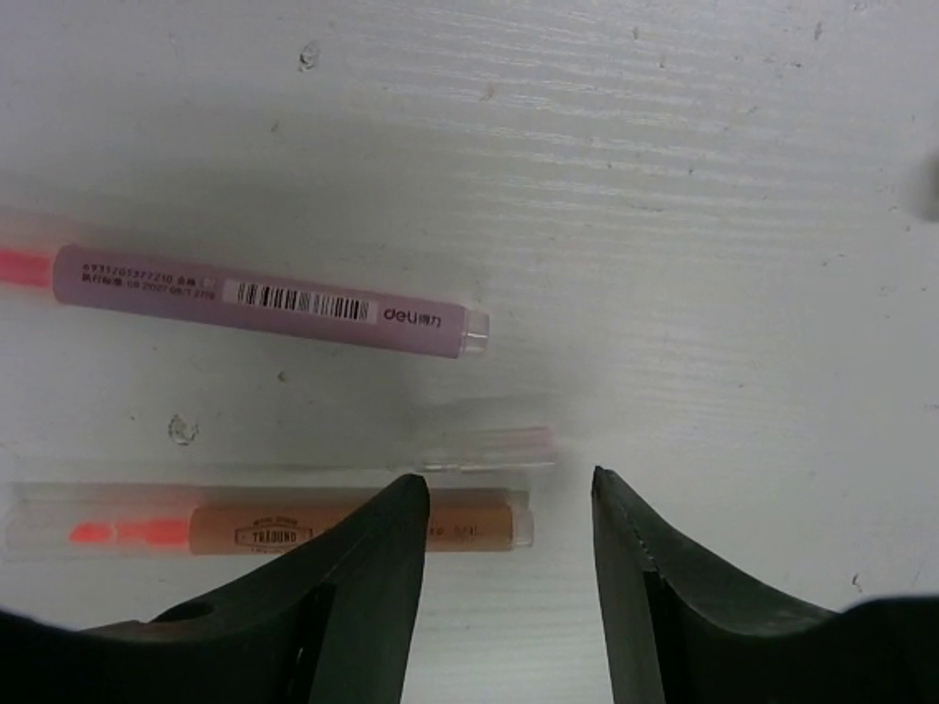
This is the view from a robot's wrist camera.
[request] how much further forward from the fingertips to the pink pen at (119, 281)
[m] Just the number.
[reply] 0.013
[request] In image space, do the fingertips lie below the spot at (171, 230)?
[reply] yes
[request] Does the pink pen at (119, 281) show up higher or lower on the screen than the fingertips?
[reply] higher
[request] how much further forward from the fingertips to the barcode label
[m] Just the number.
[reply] 0.014
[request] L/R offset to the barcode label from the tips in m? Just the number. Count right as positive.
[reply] -0.046
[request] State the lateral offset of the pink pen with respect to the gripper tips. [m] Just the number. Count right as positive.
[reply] -0.071
